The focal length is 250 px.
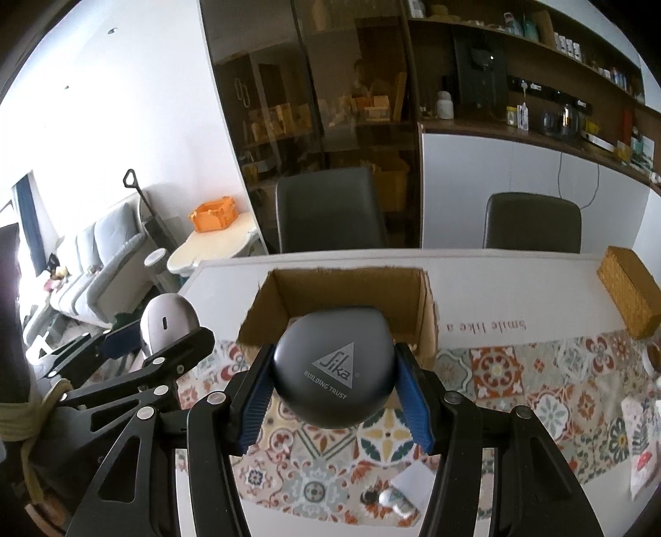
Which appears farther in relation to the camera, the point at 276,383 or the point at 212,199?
the point at 212,199

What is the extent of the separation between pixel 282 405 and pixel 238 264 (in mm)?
454

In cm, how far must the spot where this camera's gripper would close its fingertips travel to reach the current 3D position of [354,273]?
23.3

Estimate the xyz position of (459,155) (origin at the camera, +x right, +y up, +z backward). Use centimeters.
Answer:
(47.3, 48.7, -79.2)

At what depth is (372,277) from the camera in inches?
13.89

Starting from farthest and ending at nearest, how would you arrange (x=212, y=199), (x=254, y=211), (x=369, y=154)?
(x=212, y=199), (x=254, y=211), (x=369, y=154)

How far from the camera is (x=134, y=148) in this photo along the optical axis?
1.342 metres

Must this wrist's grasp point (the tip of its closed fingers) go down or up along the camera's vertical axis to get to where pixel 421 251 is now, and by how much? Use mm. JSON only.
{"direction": "up", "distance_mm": 117}

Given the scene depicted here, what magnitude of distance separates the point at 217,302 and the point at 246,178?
80.6cm

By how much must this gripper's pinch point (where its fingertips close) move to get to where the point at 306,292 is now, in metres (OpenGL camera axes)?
(-0.044, 0.024, -0.263)

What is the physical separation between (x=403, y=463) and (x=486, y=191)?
0.999 meters

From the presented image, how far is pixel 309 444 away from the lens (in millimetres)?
314

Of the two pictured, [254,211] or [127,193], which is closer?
[254,211]

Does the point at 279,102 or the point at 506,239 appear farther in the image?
the point at 279,102

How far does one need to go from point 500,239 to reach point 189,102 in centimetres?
182.6

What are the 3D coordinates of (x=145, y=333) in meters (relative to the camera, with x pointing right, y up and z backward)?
(-0.125, -0.032, -0.133)

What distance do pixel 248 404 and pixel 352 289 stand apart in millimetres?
310

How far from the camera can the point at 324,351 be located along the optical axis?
0.094m

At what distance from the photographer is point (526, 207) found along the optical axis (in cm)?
51.0

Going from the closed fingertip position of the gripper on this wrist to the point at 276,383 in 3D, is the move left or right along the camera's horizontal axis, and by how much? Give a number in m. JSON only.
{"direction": "left", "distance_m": 0.025}

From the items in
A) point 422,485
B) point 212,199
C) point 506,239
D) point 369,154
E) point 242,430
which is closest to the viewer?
point 242,430

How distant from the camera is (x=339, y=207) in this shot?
0.891 metres

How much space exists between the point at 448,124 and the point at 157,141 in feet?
6.153

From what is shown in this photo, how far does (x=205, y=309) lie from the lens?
1.869ft

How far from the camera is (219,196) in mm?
1576

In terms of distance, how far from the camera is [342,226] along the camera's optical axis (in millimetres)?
912

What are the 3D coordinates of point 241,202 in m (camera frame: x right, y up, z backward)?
(-0.631, 0.556, -1.589)
